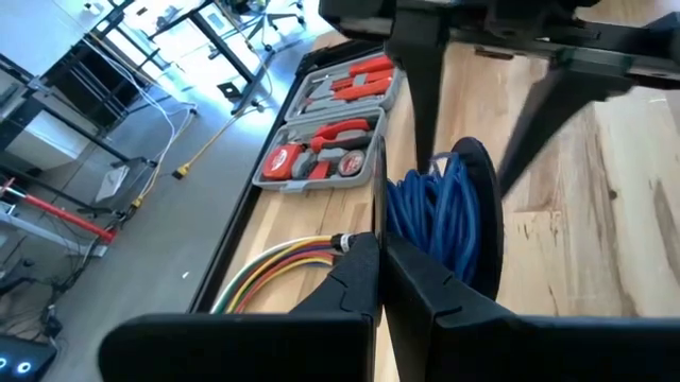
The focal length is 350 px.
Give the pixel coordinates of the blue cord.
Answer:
(431,212)

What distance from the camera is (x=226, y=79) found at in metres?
3.283

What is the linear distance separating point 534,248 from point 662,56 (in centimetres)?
18.8

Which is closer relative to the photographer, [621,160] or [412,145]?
[621,160]

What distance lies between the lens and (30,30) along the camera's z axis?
9.994 feet

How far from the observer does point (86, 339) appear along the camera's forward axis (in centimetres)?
216.0

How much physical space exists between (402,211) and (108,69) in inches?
196.94

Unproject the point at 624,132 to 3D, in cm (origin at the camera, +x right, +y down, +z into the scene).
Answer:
(26.0, -5.8, 31.5)

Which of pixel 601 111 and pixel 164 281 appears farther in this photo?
pixel 164 281

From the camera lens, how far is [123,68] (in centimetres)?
407.4

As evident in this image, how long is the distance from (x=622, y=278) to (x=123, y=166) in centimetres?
375.0

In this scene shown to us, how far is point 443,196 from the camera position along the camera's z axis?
11.7 centimetres

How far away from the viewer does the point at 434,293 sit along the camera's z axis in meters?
0.067

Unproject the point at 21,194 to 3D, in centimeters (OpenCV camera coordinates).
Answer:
(-230.6, 0.4, 244.4)

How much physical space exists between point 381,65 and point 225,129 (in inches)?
101.65

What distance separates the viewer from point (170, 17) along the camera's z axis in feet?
7.365

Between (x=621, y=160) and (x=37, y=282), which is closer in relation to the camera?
(x=621, y=160)

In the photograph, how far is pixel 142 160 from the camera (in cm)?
318.1
